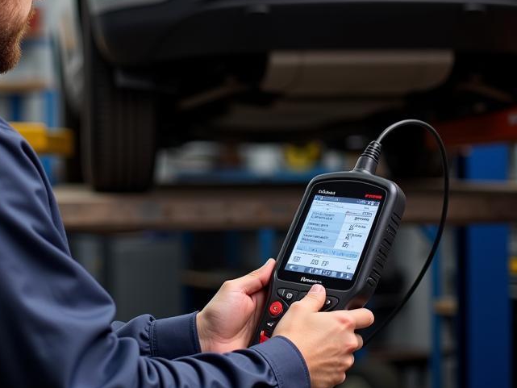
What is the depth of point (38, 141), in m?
3.44
